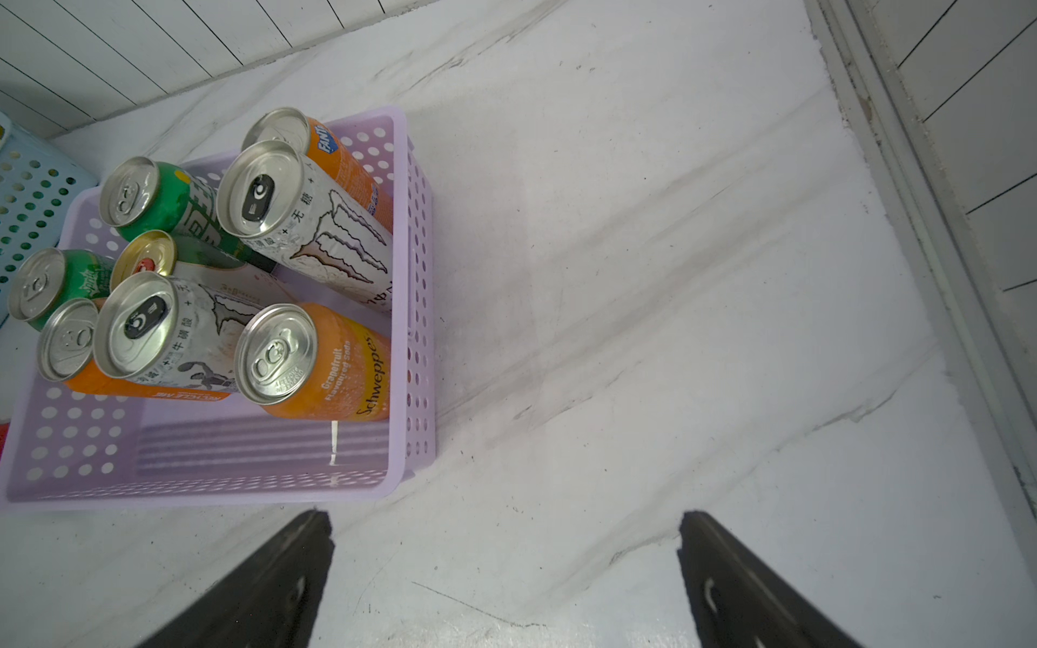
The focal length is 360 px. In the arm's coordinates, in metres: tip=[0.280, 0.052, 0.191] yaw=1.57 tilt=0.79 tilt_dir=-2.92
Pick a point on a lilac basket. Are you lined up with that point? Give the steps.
Lilac basket: pixel (95, 451)
Going straight down, the gripper lands at: (560, 478)
Offset right in the image ≈ -0.405 m
Offset up in the image ≈ 0.013 m
Image right, in the arm's axes = (cos(yaw), sin(yaw)) = (cos(1.57), sin(1.57)) = (0.001, 1.000)
Image up, in the arm's axes = (-sin(yaw), cos(yaw)) = (-1.000, 0.001)
Move = offset right · image right + offset up · image up = -0.405 · (0.001, 1.000) + 0.013 · (-1.000, 0.001) = (-0.013, -0.405) m
New position = tip + move = (0.280, 0.052) + (-0.013, -0.405) = (0.267, -0.353) m
Distance to move = √((-0.013)² + (-0.405)²) = 0.405 m
Lined up (within 0.02 m)? 0.405 ≥ 0.02, so no
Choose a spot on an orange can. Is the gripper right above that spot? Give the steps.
Orange can: pixel (311, 360)
Going straight down, the gripper lands at: (560, 478)
Offset right in the image ≈ -0.123 m
Offset up in the image ≈ 0.060 m
Image right, in the arm's axes = (cos(yaw), sin(yaw)) = (cos(1.57), sin(1.57)) = (0.001, 1.000)
Image up, in the arm's axes = (-sin(yaw), cos(yaw)) = (-1.000, 0.001)
Move = offset right · image right + offset up · image up = -0.123 · (0.001, 1.000) + 0.060 · (-1.000, 0.001) = (-0.060, -0.123) m
New position = tip + move = (0.280, 0.052) + (-0.060, -0.123) = (0.220, -0.071) m
Distance to move = √((-0.060)² + (-0.123)²) = 0.137 m
Lined up (within 0.02 m)? 0.137 ≥ 0.02, so no
